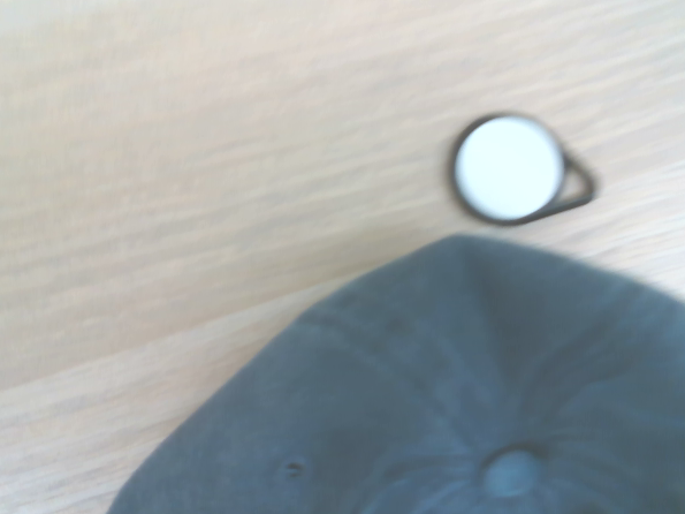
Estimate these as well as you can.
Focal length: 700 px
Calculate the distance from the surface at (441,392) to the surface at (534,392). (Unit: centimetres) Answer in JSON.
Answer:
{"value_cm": 2.3}
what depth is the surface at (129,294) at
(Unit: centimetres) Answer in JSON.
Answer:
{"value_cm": 20.0}
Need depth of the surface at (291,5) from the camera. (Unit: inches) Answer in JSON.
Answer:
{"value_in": 8.2}
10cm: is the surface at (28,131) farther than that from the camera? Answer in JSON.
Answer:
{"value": true}
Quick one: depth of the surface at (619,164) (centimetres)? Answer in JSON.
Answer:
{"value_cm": 21.3}
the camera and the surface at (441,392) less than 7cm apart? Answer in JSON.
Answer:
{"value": false}
